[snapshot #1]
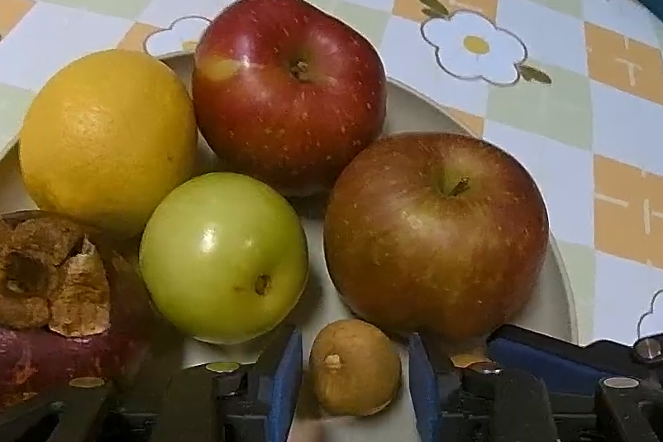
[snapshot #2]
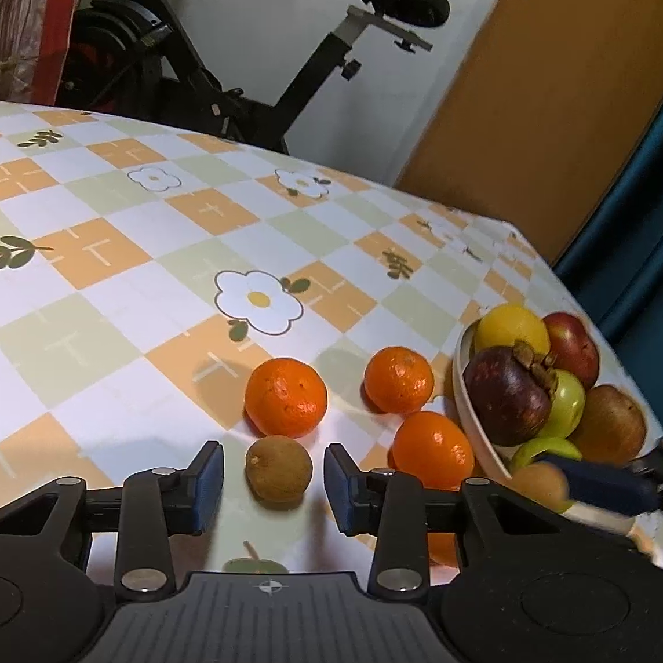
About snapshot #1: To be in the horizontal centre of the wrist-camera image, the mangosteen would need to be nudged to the right.
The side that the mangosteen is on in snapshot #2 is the right.
